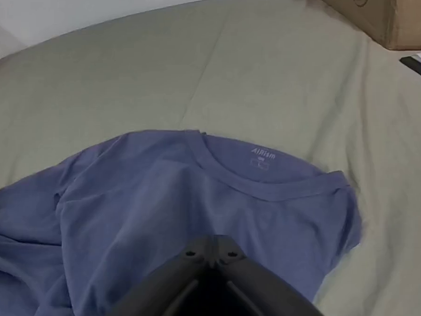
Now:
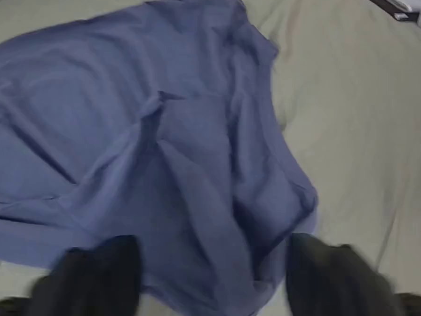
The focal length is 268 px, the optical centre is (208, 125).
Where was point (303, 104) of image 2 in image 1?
[403, 240]
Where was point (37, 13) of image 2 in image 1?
[54, 87]
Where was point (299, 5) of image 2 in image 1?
[366, 96]
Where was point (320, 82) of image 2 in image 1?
[414, 206]
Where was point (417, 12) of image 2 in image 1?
out of view
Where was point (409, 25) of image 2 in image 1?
out of view
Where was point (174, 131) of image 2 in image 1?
out of view
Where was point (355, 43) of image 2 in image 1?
out of view
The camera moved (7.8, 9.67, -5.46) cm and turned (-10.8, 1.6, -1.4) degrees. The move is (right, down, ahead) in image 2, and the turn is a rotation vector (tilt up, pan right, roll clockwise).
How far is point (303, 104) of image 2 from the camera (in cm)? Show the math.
In image 1: (403, 240)
Lens distortion: too large to triangulate
Depth by eye: about 27.5 cm
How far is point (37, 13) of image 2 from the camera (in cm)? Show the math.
In image 1: (54, 87)
Lens distortion: too large to triangulate
Depth by eye: about 59.4 cm
